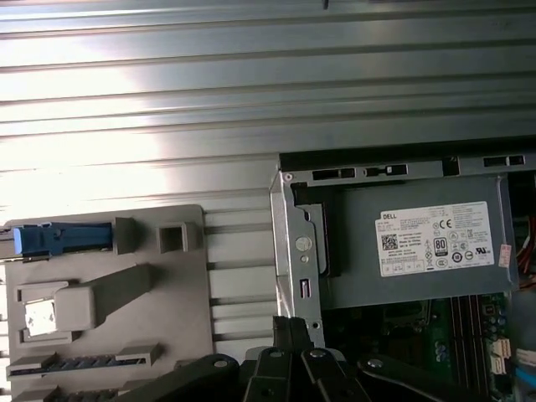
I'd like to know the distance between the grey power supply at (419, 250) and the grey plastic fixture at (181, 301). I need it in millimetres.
Looks like 254mm.
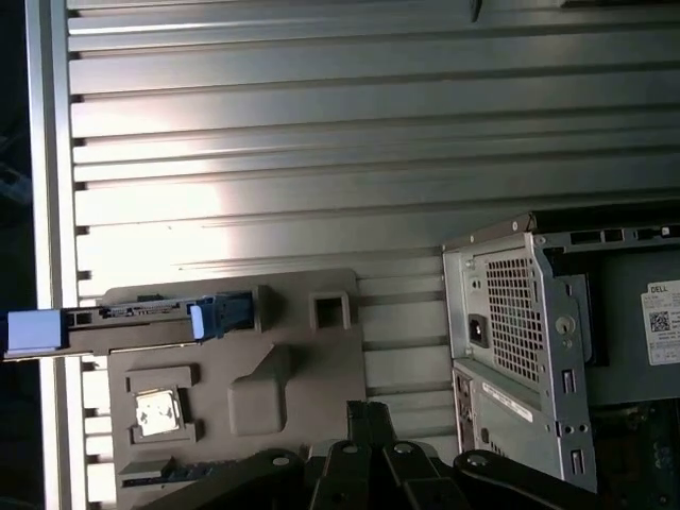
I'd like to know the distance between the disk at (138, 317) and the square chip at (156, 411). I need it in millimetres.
Looks like 167mm.
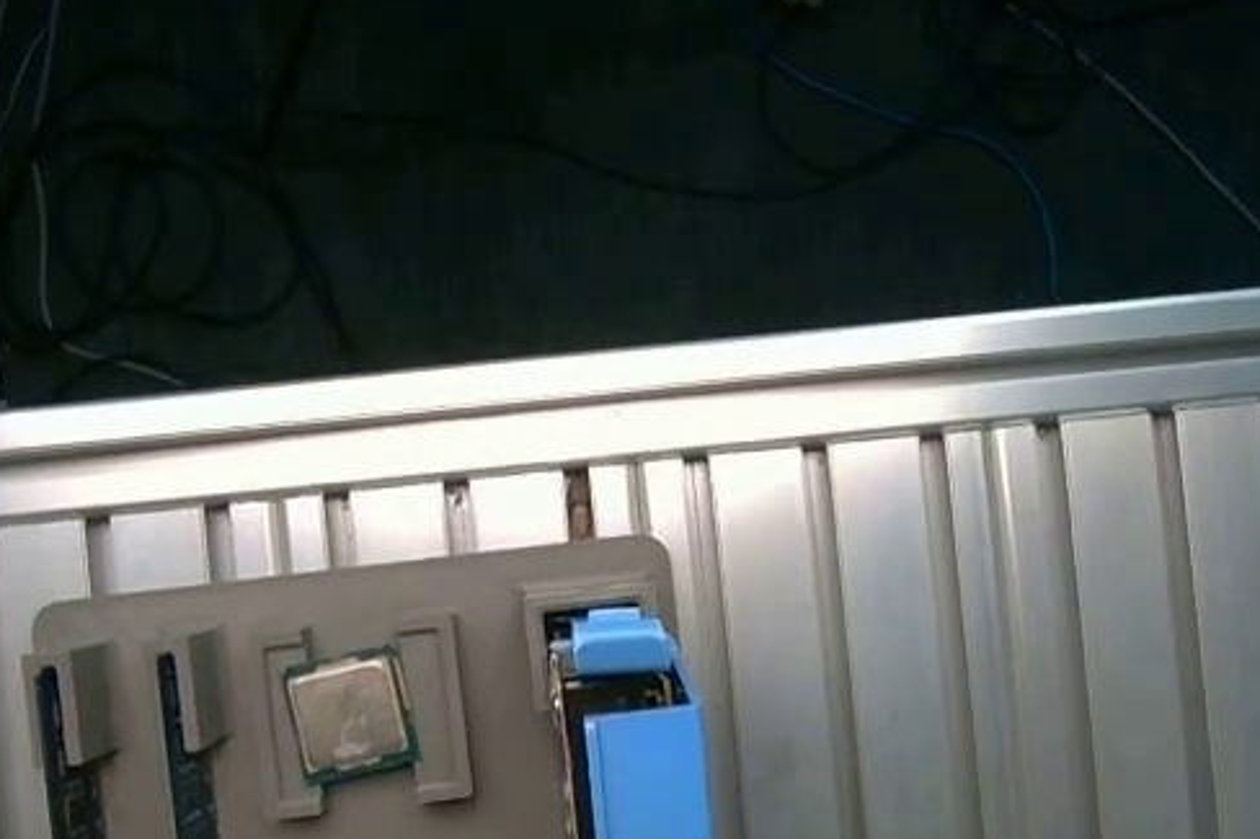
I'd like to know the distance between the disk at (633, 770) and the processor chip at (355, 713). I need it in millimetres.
Looks like 160mm.
